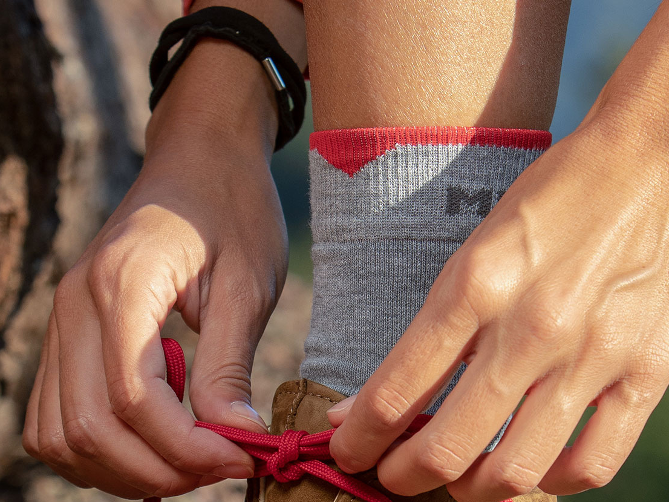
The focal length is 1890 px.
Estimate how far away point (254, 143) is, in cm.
88.4
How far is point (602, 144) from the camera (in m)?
0.680
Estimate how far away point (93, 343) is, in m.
0.794
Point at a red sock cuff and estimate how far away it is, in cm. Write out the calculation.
Position in the image: (384, 139)
Edge pixels: (311, 145), (552, 137)
Apparent size = sqrt((552 - 311)^2 + (145 - 137)^2) = 241 px
Actual size ≈ 9.8 cm
Distance from the camera = focal length * actual size / apparent size = 1890 * 9.8 / 241 = 76.9 cm
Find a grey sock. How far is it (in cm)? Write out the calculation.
Position in the image: (394, 229)
Edge pixels: (301, 375), (458, 128)
Apparent size = sqrt((458 - 301)^2 + (375 - 128)^2) = 293 px
Actual size ≈ 12.0 cm
Distance from the camera = focal length * actual size / apparent size = 1890 * 12.0 / 293 = 77.4 cm
